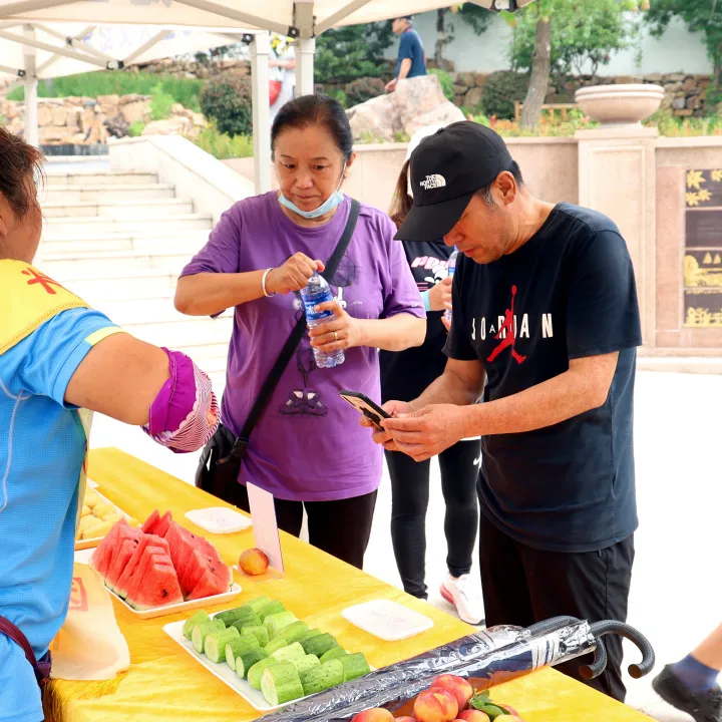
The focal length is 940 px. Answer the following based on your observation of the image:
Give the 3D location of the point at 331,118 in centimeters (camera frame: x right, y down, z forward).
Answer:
(-8, -68, 262)

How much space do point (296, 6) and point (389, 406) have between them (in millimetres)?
2315

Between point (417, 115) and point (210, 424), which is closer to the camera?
point (210, 424)

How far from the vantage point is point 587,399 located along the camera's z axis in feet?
6.51

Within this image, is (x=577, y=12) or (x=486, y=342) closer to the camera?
(x=486, y=342)

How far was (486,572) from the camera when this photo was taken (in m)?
2.33

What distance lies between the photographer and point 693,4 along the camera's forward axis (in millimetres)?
23047

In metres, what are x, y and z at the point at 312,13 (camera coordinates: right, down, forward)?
(-0.21, -1.50, 4.05)

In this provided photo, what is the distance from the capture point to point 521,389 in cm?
213

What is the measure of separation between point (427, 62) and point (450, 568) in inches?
878

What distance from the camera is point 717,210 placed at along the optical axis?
9648 mm

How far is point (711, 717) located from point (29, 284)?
247 centimetres

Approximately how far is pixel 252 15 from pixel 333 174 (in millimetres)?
1611

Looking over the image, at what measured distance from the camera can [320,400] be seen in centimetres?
266

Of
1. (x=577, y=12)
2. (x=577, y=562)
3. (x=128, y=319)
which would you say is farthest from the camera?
(x=577, y=12)

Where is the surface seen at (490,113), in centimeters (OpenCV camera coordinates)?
(323, -614, 2327)

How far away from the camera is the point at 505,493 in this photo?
2186mm

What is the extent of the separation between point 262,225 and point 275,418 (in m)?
0.56

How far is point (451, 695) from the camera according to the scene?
1.38 m

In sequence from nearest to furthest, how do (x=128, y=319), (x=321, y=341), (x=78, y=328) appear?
(x=78, y=328) → (x=321, y=341) → (x=128, y=319)

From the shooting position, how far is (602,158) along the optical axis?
9898mm

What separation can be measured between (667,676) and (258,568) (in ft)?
4.91

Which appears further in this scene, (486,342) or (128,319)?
(128,319)
